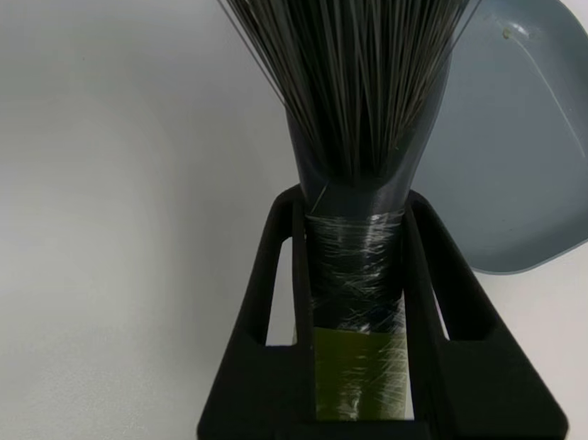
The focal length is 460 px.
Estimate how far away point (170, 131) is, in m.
0.190
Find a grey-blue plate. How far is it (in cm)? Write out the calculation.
Location: (529, 179)
Opposite edges: (459, 43), (581, 243)
Span in pixels = √((581 - 459)² + (243 - 43)²) = 234 px
Physical span ≈ 11.4 cm
Depth = focal length · physical span / span in pixels = 460 · 11.4 / 234 = 22.4 cm
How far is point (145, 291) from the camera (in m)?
0.172
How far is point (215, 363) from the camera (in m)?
0.172
